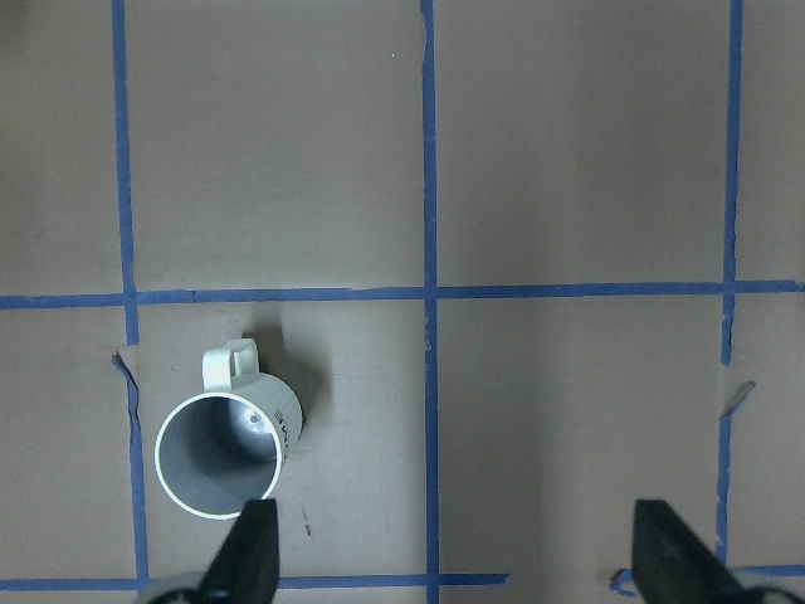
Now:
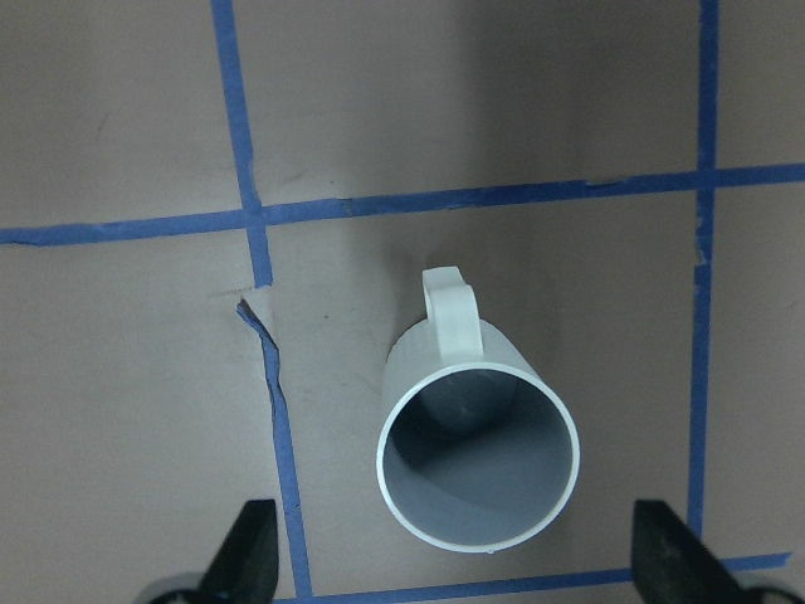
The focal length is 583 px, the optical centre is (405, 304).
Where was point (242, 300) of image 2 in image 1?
[116, 353]
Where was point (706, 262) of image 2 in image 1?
[433, 348]
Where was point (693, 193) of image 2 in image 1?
[422, 301]
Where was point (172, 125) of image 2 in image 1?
[84, 237]
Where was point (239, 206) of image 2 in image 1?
[121, 291]
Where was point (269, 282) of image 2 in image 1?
[136, 342]
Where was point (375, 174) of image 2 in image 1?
[211, 275]
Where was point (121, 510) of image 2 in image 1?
[18, 499]
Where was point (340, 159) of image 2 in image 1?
[189, 265]
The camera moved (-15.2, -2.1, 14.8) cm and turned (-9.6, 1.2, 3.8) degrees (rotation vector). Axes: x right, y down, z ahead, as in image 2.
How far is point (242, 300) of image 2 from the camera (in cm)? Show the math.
Same point in image 1: (116, 353)
Lens distortion: small
Corrected for the turn = (116, 353) rotated by (9.6, -1.2, -3.8) degrees = (102, 275)
Disparity in x = 102 - 242 = -140 px
Pixels from centre = 102 - 405 = -303 px
Depth = (focal length * move right - pixels from centre * move ahead) / disparity = (583 * (-15.2) - (-303) * 14.8) / (-140) = (-8861.6 - (-4484.4)) / (-140) = -4377.2 / (-140) = 31.3 cm
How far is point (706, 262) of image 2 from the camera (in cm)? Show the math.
Same point in image 1: (433, 348)
Lens distortion: small
Corrected for the turn = (433, 348) rotated by (9.6, -1.2, -3.8) degrees = (420, 249)
Disparity in x = 420 - 706 = -286 px
Pixels from centre = 420 - 405 = 15 px
Depth = (focal length * move right - pixels from centre * move ahead) / disparity = (583 * (-15.2) - 15 * 14.8) / (-286) = (-8861.6 - 222) / (-286) = -9083.6 / (-286) = 31.8 cm
